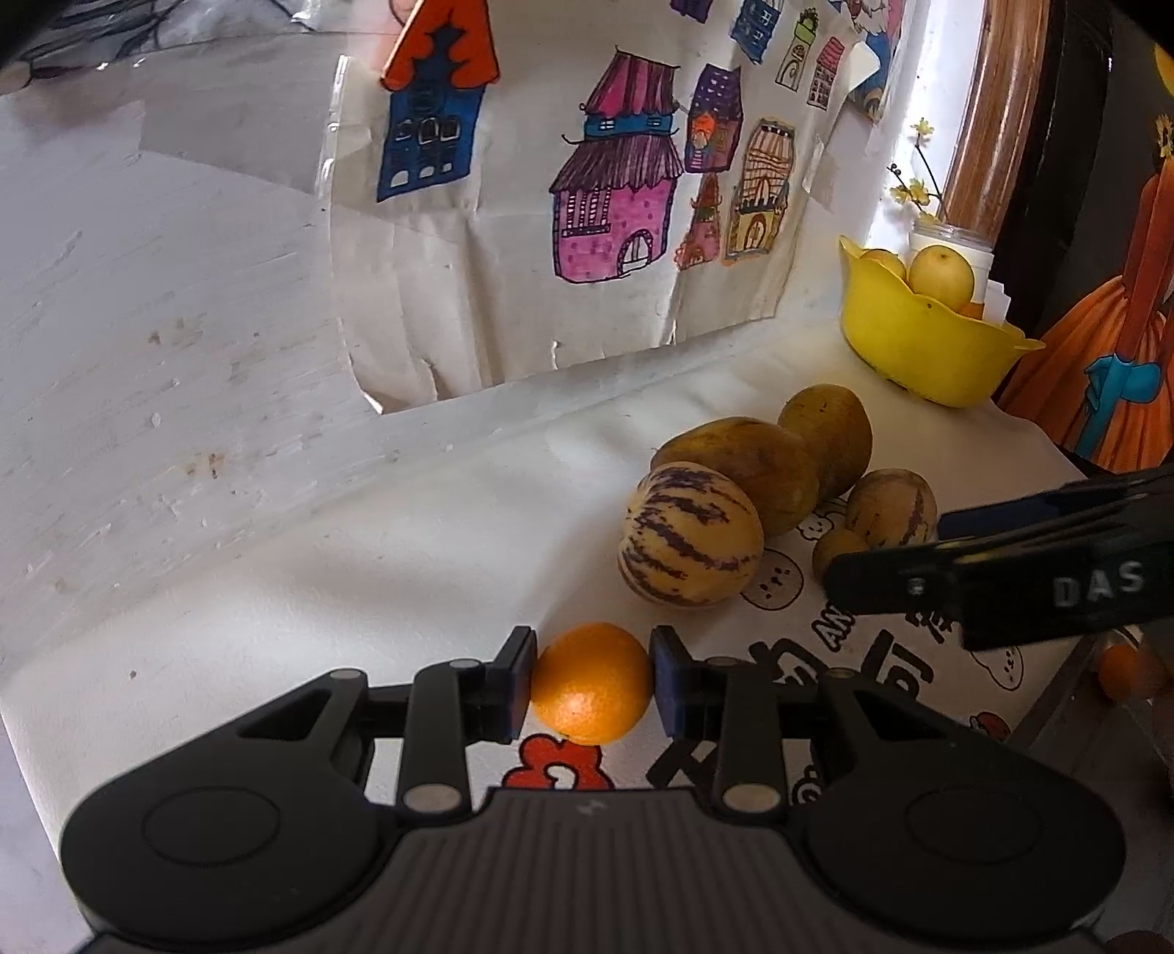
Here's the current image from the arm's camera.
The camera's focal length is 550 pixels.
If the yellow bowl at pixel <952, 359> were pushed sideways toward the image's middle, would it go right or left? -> left
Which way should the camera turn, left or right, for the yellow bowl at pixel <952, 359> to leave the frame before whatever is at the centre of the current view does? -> left
